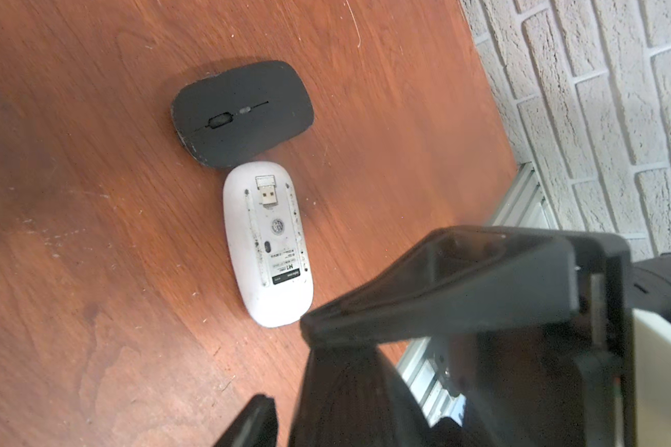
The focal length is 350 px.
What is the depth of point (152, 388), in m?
0.21
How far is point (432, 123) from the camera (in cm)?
44.6
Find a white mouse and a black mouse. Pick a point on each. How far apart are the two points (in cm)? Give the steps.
White mouse: pixel (266, 241), depth ~ 24.6 cm
Black mouse: pixel (243, 110), depth ~ 25.1 cm
Offset in the image plane ~ 9.0 cm
Depth offset = 25.1 - 24.6 = 0.5 cm
Total distance = sqrt(offset in the image plane**2 + depth offset**2) = sqrt(9.0**2 + 0.5**2) = 9.0 cm
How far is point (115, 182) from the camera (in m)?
0.21
